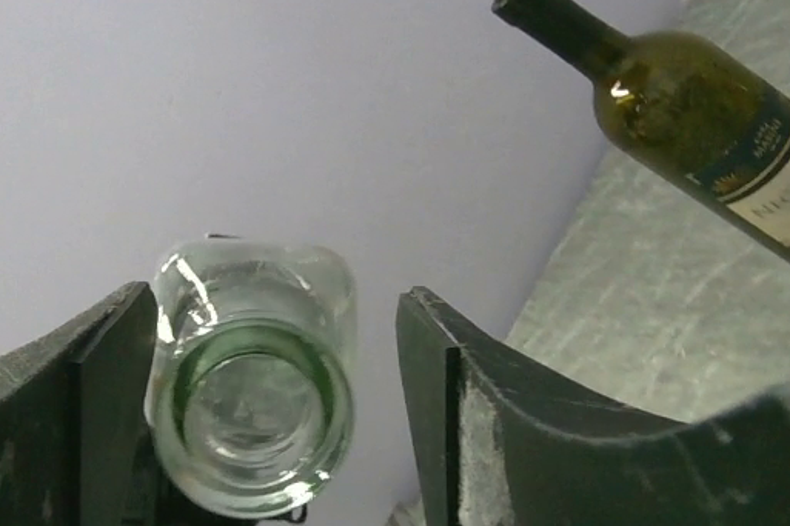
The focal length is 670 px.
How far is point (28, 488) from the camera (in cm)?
8.0
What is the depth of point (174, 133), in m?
0.72
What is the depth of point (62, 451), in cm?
9.1
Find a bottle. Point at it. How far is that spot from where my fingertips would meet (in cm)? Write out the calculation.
Where the fingertips would meet: at (275, 305), depth ≈ 14.9 cm
Bottle: at (695, 116), depth ≈ 35.8 cm
Ahead = object depth - fingertip depth = 35.8 - 14.9 = 20.9 cm
Right of the fingertips ≈ 21.8 cm
Down from the fingertips ≈ -7.6 cm
Total distance = sqrt(ahead^2 + right^2 + down^2) = sqrt(20.9^2 + 21.8^2 + (-7.6)^2) = 31.1 cm
